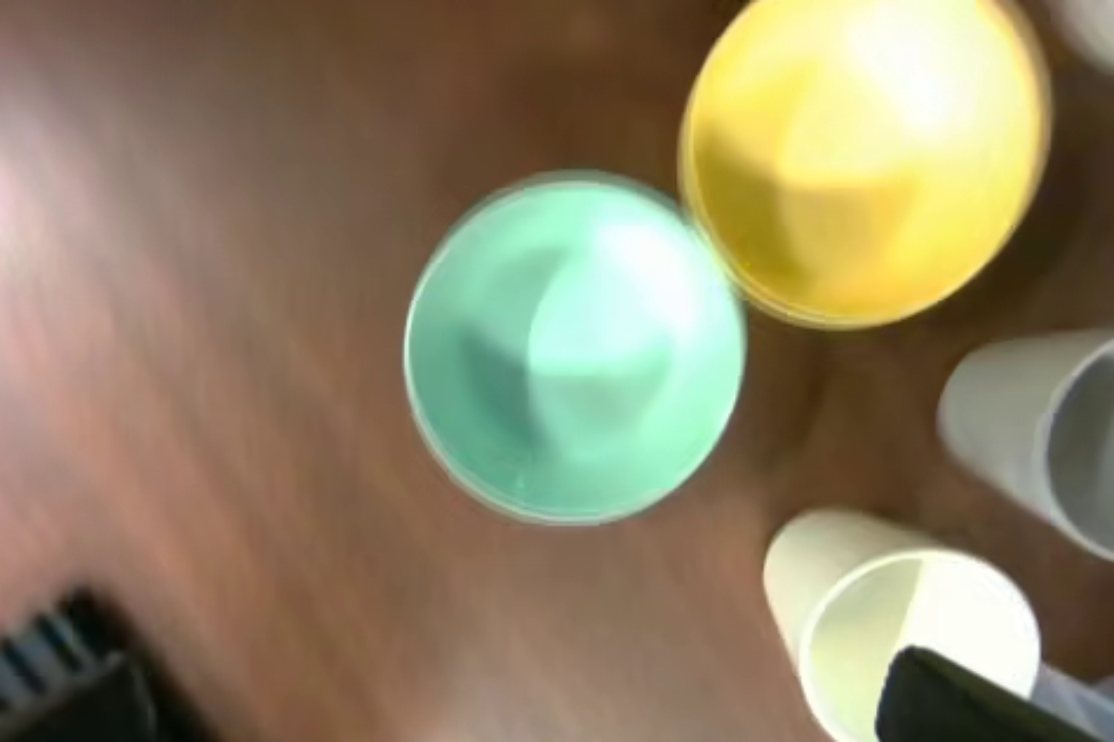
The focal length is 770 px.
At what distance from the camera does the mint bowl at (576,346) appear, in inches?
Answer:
roughly 12.5 in
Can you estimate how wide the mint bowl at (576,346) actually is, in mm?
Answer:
roughly 125 mm
